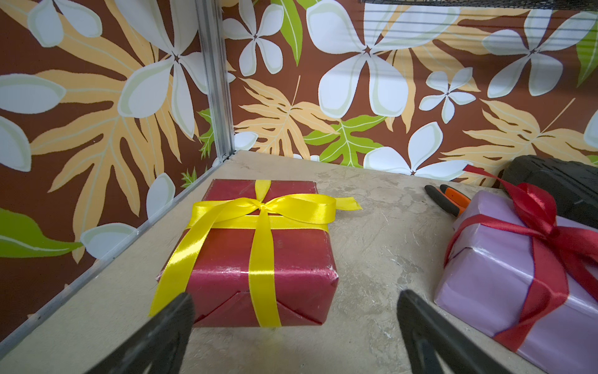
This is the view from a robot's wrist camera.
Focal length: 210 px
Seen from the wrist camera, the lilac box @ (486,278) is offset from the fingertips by 16.6 cm right.
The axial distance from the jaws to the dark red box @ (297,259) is 6.4 cm.
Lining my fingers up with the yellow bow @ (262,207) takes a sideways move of 3.6 cm left.
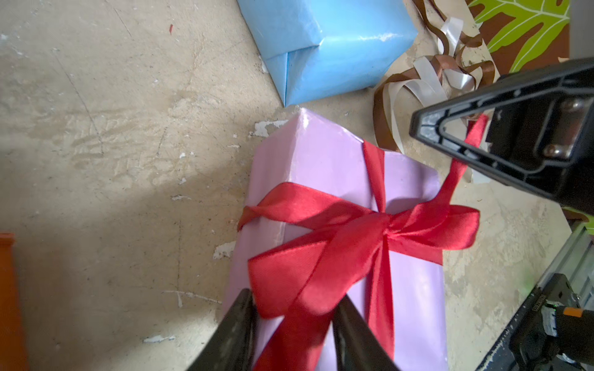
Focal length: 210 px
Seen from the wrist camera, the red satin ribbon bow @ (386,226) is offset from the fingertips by 4.6 cm right.
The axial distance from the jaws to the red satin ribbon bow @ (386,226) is 2.3 cm.
